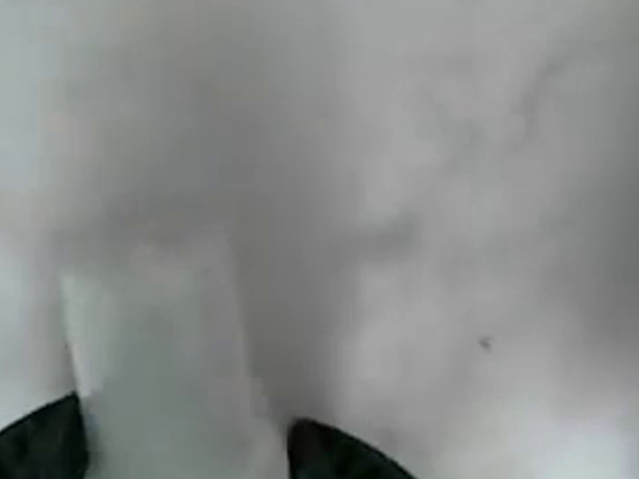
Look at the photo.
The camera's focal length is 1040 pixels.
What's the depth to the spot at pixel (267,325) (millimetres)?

It's about 132mm away.

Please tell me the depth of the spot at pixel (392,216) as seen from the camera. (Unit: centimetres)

The depth is 12.7cm.

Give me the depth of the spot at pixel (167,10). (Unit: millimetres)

Its depth is about 112mm.

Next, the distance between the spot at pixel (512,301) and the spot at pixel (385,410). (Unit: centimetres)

The distance is about 2.2cm.

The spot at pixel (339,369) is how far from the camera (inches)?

It's 5.3in away.

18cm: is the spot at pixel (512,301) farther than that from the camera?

no

